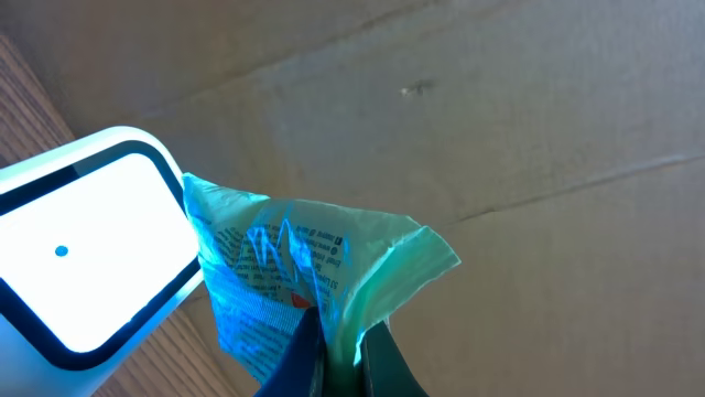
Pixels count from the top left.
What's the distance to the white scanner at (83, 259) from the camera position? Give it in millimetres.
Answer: 143
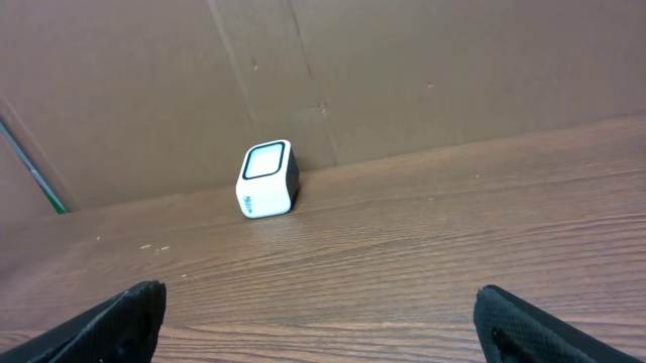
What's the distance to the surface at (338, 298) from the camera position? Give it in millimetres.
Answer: 345
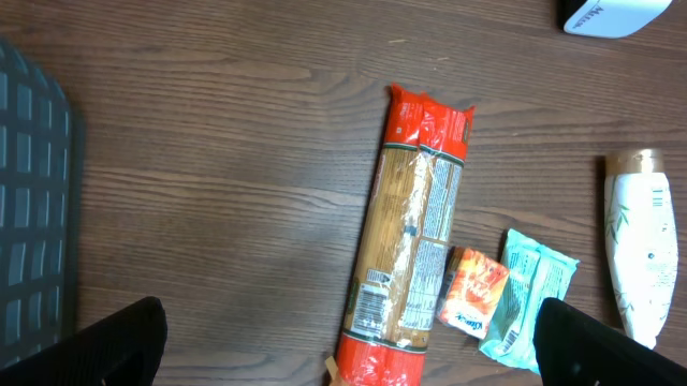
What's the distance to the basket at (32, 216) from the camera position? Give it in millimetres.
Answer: 248
